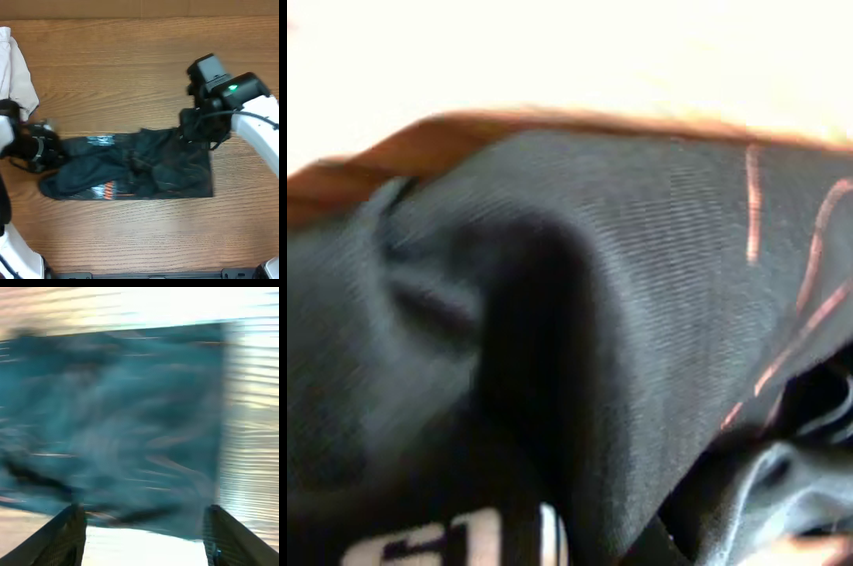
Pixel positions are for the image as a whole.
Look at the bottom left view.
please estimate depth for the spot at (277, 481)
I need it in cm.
21.8
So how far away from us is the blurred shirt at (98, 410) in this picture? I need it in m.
0.233
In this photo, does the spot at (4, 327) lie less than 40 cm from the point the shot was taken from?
yes
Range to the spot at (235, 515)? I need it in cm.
23.7
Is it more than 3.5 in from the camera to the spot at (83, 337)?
yes
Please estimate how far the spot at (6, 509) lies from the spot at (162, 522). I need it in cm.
18.5
